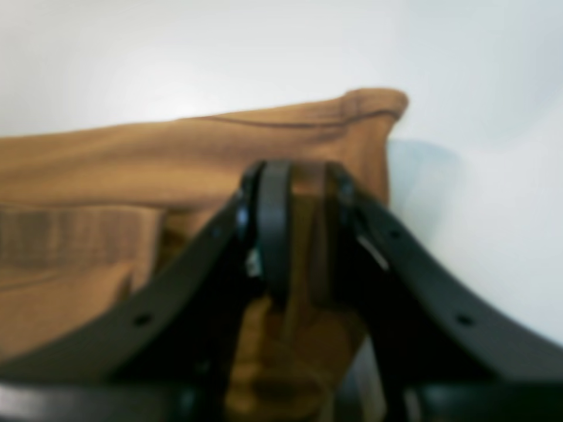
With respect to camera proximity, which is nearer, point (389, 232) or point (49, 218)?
point (389, 232)

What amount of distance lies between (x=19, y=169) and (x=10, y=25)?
0.356 ft

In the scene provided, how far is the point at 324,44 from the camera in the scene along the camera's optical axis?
0.499 ft

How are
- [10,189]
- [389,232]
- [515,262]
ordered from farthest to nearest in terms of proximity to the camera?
[10,189] > [515,262] > [389,232]

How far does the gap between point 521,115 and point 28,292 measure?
8.83 inches

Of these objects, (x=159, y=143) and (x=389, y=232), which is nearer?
(x=389, y=232)

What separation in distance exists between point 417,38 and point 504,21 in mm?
38

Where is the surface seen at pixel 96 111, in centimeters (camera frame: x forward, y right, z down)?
(17.0, -9.3, -5.1)

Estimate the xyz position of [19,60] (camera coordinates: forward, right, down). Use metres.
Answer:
(0.194, -0.149, -0.086)

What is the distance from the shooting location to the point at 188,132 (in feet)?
0.48

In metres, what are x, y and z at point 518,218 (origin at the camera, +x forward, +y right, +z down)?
(0.116, 0.091, 0.003)

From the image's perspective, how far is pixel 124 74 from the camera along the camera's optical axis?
0.568 feet

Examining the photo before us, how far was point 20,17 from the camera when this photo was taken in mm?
205

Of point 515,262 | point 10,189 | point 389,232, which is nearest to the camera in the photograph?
point 389,232

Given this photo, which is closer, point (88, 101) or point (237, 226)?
point (237, 226)

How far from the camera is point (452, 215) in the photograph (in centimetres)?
12.1

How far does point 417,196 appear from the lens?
12.6cm

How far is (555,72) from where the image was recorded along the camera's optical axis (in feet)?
0.41

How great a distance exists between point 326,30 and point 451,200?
100 mm

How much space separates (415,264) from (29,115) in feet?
0.68

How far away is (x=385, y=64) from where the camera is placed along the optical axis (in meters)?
0.14

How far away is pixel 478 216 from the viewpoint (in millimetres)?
119
